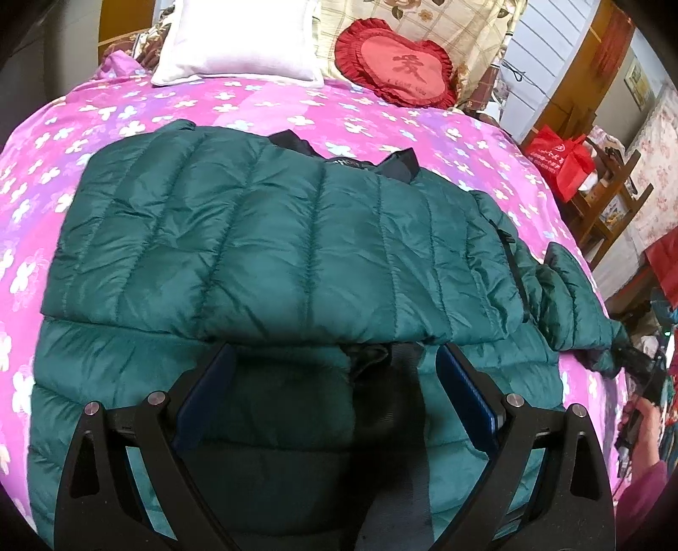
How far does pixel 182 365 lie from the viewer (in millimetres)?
112

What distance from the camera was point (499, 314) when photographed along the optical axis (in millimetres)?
188

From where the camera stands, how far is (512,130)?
0.916 meters

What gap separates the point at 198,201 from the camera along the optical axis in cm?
14.4

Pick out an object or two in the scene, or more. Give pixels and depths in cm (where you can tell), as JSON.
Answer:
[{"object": "red heart cushion", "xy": [398, 72], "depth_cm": 63.4}, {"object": "dark green quilted puffer jacket", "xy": [271, 259], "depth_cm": 13.5}, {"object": "white pillow", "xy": [237, 43]}, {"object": "pink flowered bedspread", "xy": [237, 106], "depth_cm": 34.2}]

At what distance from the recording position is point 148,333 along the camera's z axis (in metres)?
0.112

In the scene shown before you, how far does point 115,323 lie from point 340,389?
0.424 feet

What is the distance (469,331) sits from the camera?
0.547 ft

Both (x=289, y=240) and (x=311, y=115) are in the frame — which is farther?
(x=311, y=115)

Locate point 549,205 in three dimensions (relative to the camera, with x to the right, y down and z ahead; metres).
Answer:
(0.581, -0.194, 0.511)

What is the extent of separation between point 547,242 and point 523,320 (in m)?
0.348

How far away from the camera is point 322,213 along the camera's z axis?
0.164 m

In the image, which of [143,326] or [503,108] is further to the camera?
[503,108]

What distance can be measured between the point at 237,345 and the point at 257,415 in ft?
0.122

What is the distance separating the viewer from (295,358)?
13.4cm

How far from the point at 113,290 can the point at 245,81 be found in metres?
0.555

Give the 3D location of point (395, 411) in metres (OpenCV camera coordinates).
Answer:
(0.033, 0.073, 0.126)
